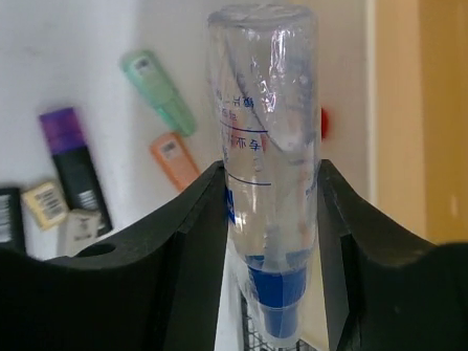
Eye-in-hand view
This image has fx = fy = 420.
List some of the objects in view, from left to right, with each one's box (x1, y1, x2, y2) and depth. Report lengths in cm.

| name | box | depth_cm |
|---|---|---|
| beige small block | [22, 181, 68, 231] | 30.5 |
| black purple marker | [40, 108, 112, 236] | 31.2 |
| black rectangular object | [52, 147, 113, 236] | 31.6 |
| white small block | [59, 210, 101, 257] | 30.9 |
| green highlighter | [121, 50, 196, 136] | 34.9 |
| orange eraser | [150, 132, 200, 192] | 35.6 |

